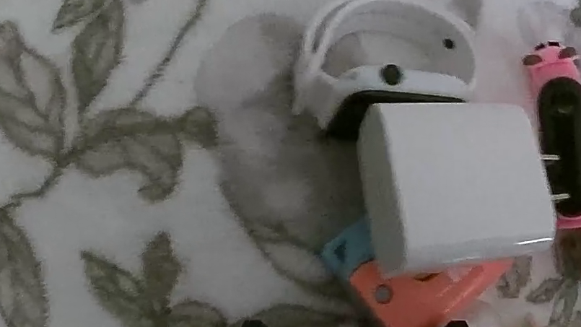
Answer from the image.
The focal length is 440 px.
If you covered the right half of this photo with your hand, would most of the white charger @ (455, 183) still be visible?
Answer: no
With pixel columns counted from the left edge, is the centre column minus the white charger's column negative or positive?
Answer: negative
